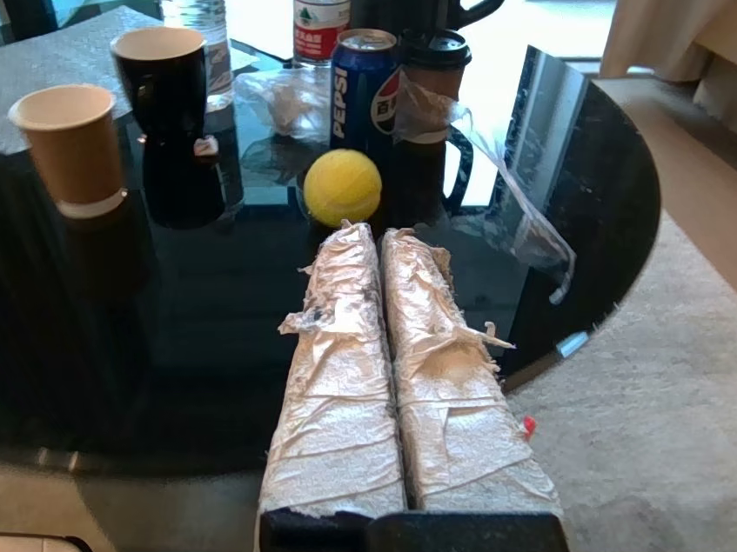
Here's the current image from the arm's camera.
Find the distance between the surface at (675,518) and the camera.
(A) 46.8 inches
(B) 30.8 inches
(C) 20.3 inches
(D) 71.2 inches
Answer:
B
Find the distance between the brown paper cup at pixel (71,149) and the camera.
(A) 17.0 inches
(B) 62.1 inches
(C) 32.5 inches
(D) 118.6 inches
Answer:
A
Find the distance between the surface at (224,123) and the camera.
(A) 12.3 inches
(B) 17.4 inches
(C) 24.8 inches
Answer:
C
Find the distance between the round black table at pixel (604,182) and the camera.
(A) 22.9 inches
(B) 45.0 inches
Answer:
A
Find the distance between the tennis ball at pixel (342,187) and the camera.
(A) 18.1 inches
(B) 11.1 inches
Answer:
A
